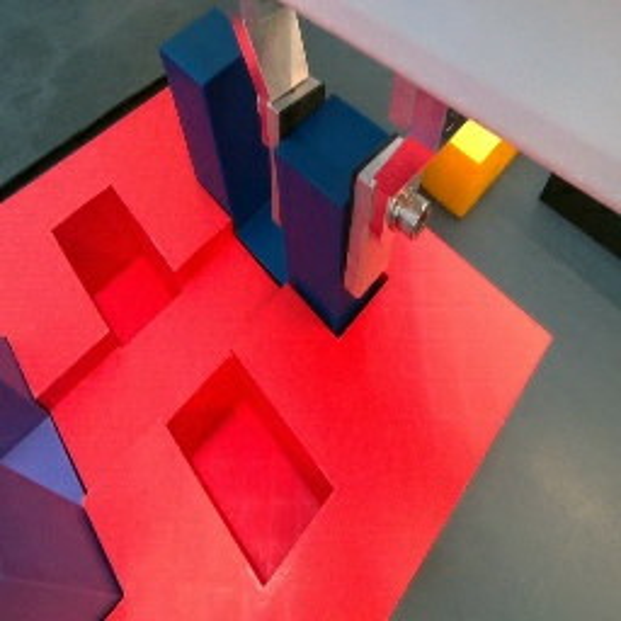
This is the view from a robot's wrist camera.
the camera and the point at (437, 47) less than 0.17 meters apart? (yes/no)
Yes.
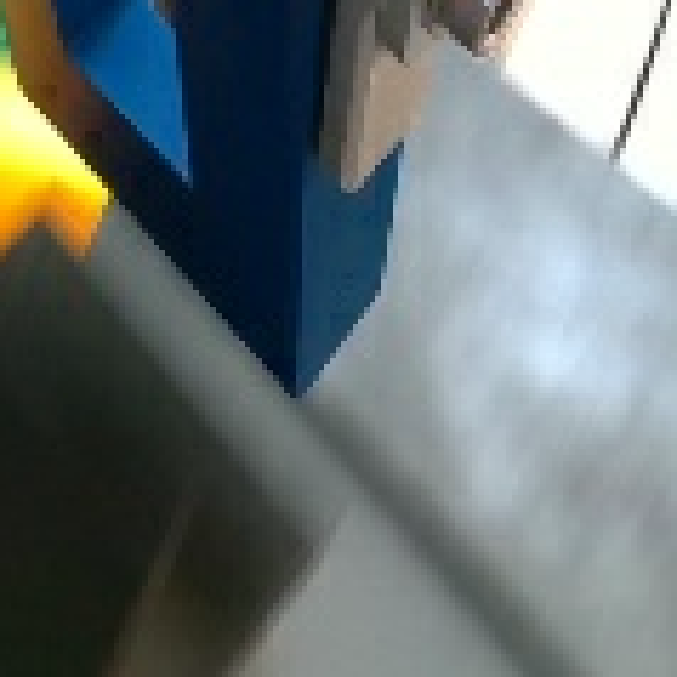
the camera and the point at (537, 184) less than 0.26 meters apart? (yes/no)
No.
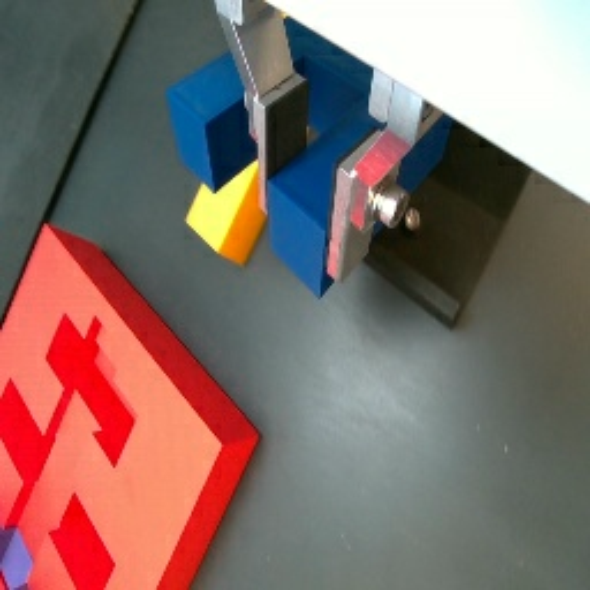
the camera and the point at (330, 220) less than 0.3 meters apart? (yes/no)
Yes.
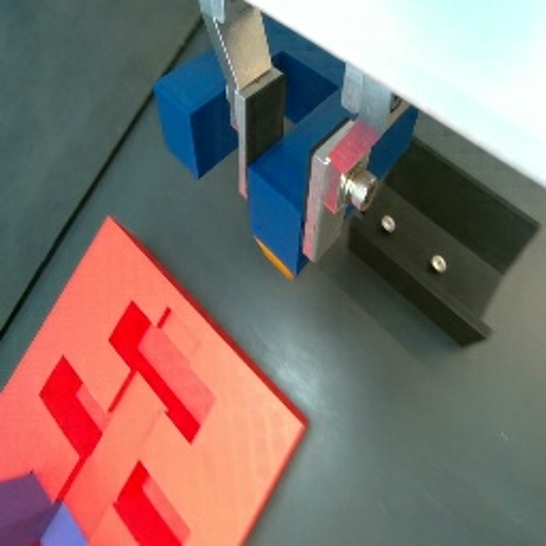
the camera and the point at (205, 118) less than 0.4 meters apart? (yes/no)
Yes.
